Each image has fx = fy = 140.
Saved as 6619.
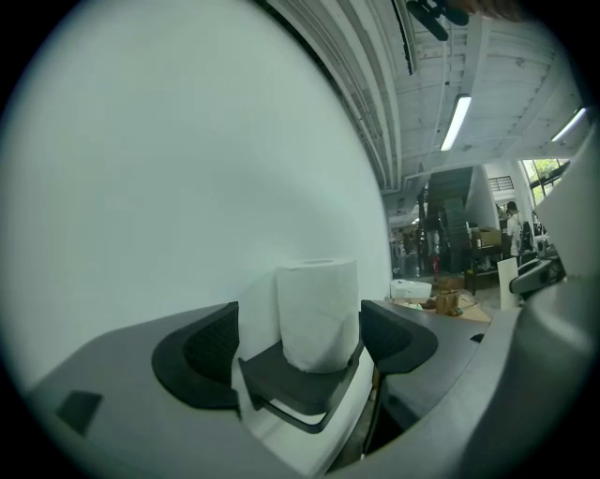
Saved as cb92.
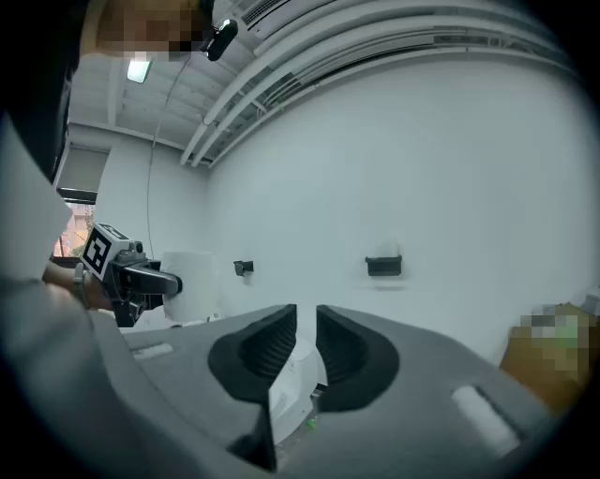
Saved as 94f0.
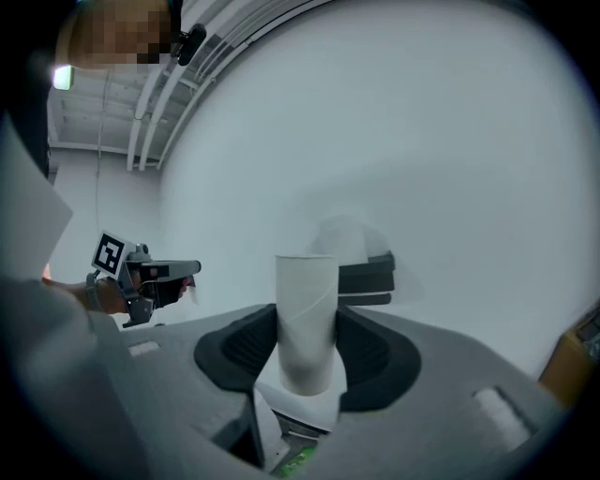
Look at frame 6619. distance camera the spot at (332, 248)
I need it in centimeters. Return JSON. {"answer_cm": 33.4}
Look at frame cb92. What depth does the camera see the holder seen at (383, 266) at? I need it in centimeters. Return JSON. {"answer_cm": 67.5}
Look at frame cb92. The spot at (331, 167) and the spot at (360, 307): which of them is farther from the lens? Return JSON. {"answer": "spot at (331, 167)"}
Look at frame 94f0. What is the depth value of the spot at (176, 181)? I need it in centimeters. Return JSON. {"answer_cm": 97.4}
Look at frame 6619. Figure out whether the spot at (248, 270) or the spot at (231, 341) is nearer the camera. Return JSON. {"answer": "spot at (231, 341)"}
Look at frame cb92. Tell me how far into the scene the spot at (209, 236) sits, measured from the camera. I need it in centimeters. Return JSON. {"answer_cm": 181.8}
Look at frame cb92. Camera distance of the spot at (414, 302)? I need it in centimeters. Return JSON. {"answer_cm": 58.4}
